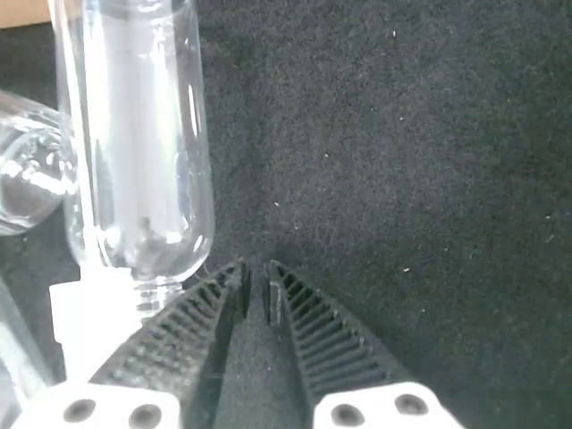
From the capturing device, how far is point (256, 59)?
15.7cm

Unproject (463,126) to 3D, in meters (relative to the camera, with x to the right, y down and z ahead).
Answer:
(0.067, -0.030, 0.149)

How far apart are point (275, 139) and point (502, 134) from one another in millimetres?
83

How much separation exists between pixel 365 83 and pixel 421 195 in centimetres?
4.7

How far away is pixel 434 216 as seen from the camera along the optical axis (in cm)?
14.9

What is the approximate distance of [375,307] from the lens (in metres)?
0.151

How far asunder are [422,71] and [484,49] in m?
0.024

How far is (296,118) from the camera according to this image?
155 mm

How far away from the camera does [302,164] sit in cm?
15.5

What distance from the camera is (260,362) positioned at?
0.157m

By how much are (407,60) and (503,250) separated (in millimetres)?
78

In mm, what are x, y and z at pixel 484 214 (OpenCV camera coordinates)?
(74, 2, 148)

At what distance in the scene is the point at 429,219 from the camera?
0.491ft

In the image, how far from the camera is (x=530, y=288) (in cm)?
14.6

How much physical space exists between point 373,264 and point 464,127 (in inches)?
2.38

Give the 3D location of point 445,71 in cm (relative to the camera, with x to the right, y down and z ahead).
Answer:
(6.1, -5.1, 15.0)

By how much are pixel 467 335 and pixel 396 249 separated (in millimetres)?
40

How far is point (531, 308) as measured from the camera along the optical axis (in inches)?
5.74
